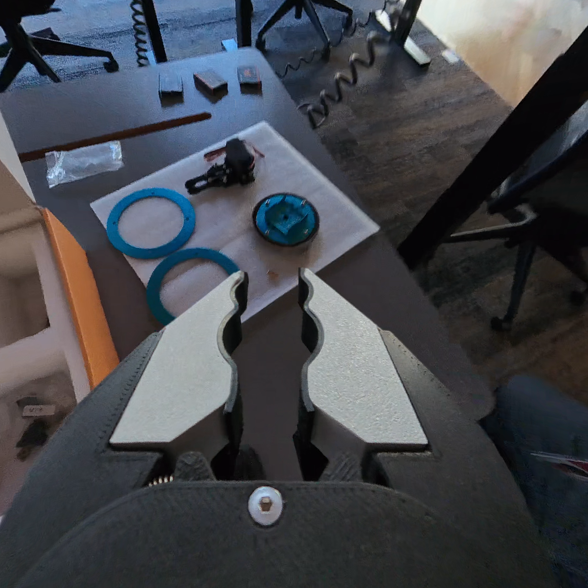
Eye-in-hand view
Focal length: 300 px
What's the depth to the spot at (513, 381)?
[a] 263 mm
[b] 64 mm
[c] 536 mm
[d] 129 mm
c
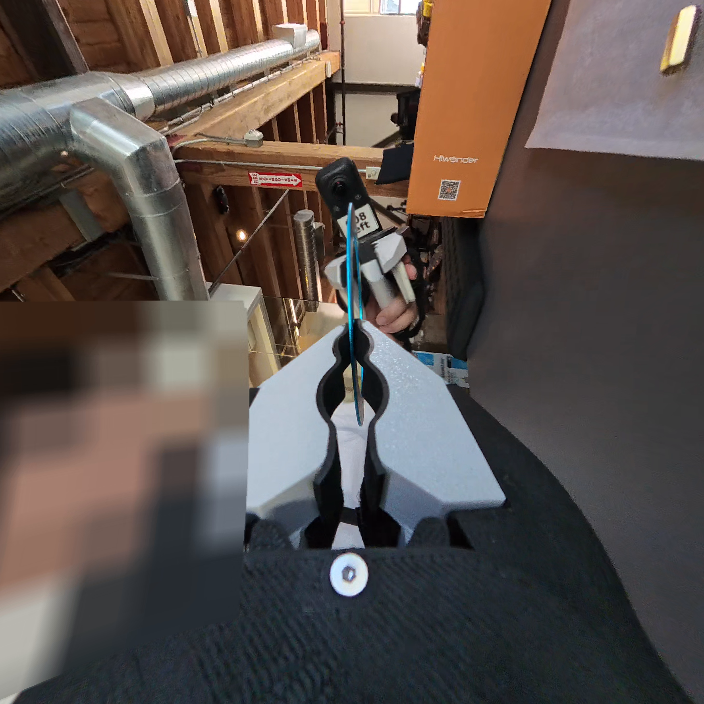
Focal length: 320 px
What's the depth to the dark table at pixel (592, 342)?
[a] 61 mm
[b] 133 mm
b
